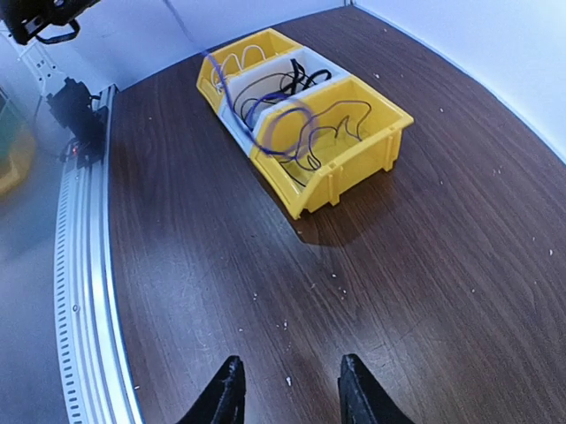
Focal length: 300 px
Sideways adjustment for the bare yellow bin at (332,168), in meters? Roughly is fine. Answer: 0.04 m to the right
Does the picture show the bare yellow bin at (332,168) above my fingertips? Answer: yes
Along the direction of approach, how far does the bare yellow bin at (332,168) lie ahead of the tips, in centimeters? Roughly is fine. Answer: approximately 24 cm
